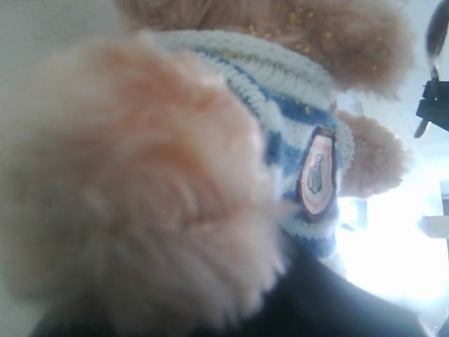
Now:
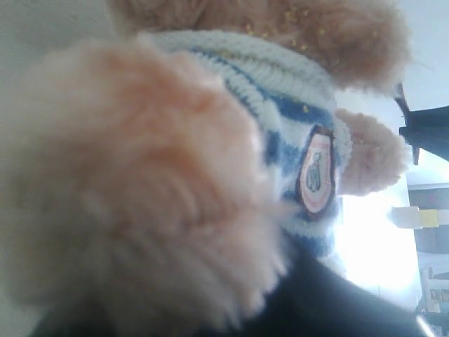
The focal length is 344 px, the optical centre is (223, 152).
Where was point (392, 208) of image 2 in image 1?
[423, 217]
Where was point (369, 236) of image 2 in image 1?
[396, 244]
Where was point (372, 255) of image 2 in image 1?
[399, 264]
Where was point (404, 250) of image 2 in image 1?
[435, 261]
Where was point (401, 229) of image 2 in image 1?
[432, 238]
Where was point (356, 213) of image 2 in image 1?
[382, 220]
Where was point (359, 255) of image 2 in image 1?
[384, 263]
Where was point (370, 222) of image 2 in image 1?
[398, 230]
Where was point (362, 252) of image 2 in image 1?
[388, 260]
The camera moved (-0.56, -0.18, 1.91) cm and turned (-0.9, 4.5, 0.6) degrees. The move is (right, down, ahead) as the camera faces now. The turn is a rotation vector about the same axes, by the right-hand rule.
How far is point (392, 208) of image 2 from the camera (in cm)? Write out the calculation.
Match in image 1: (423, 217)
Lens distortion: small
Without the rotation = (423, 217) rotated by (0.9, -4.5, -0.6) degrees = (388, 207)
Disparity in x = 388 - 392 = -4 px, too small to triangulate
Depth by eye ≈ 120.8 cm
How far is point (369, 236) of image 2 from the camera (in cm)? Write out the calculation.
Match in image 1: (396, 244)
Lens distortion: small
Without the rotation = (396, 244) rotated by (0.9, -4.5, -0.6) degrees = (364, 234)
Disparity in x = 364 - 369 = -5 px, too small to triangulate
Depth by eye ≈ 82.3 cm
